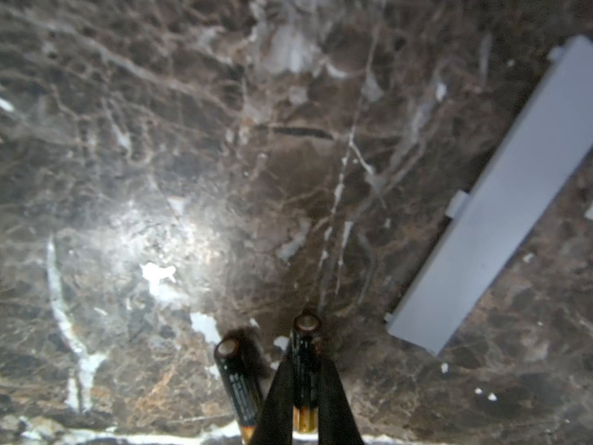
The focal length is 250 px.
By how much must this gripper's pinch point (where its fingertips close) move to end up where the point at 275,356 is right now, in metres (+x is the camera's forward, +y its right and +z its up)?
(0.002, -0.011, 0.005)

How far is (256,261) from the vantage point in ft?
0.275

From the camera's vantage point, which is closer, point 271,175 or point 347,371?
point 271,175

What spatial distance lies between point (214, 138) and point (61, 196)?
0.163 ft

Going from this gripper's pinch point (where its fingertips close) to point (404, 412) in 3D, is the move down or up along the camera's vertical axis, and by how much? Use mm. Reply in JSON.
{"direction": "down", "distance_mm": 24}

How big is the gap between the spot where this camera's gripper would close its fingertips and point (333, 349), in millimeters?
13

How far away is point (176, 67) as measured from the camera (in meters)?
0.067

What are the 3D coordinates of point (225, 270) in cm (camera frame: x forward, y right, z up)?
(8.5, -2.4, -1.5)

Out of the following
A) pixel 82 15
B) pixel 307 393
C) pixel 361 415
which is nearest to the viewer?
pixel 82 15

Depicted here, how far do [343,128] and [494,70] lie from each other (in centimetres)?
4.3

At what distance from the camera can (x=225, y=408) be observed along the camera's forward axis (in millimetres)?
103

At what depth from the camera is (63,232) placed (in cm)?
8.0

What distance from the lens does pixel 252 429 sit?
0.094m

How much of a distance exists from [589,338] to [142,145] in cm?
17.5

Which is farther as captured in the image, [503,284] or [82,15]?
[503,284]

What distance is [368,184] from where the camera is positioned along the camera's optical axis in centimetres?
7.7

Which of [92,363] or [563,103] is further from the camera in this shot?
[92,363]

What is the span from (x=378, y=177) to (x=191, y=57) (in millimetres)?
60

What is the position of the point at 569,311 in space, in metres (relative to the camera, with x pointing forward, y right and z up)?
(0.091, 0.104, -0.032)

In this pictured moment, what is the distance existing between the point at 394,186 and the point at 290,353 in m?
0.066

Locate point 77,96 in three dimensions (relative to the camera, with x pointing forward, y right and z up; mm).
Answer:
(69, -59, 31)

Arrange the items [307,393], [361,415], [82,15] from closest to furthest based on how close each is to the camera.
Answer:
[82,15], [307,393], [361,415]

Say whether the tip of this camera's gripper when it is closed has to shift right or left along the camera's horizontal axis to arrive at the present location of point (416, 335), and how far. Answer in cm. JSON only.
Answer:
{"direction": "right", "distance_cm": 4.1}

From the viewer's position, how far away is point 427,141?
0.239 ft

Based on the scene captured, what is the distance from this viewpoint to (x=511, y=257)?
84 millimetres

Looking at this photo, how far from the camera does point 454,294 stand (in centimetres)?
8.5

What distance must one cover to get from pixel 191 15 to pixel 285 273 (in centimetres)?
7.1
